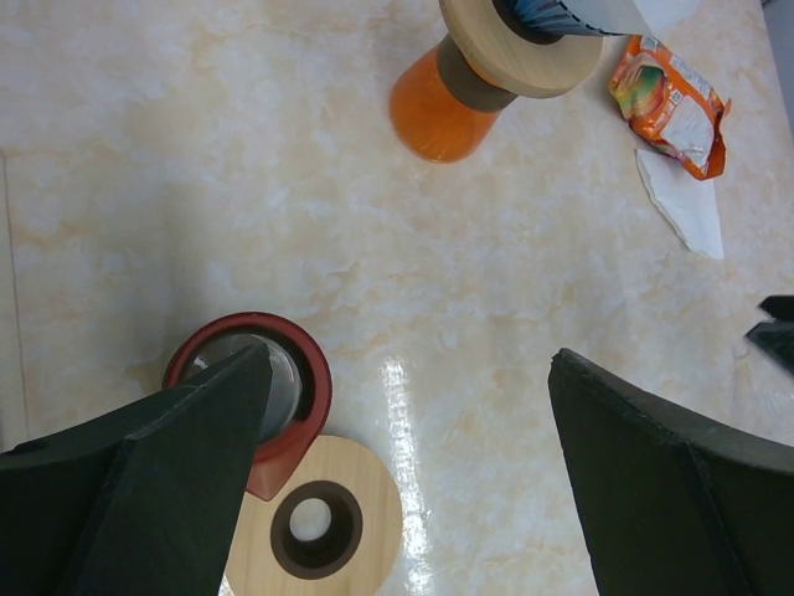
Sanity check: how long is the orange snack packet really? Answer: 15.1 centimeters
